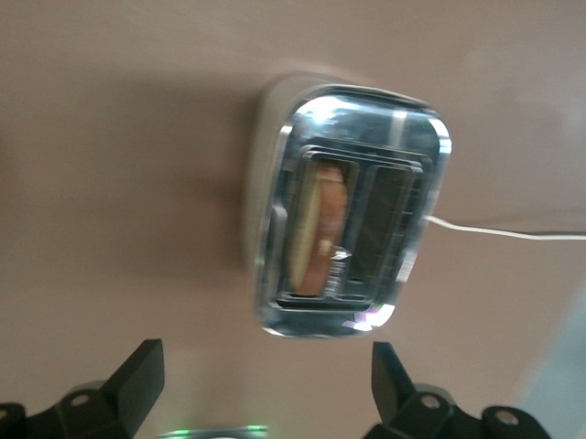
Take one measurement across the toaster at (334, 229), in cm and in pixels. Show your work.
True span: about 24.6 cm
Edges: (314, 337), (363, 86)
Span in pixels = sqrt((363 - 314)^2 + (337 - 86)^2) = 256 px
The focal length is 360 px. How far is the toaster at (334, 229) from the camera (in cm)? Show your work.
Distance = focal length * true span / span in pixels = 360 * 24.6 / 256 = 34.6 cm
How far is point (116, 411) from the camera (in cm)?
11.2
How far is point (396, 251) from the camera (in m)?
0.35
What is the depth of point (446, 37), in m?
0.44
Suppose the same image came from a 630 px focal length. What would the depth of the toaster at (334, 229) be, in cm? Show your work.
Distance = focal length * true span / span in pixels = 630 * 24.6 / 256 = 60.5 cm
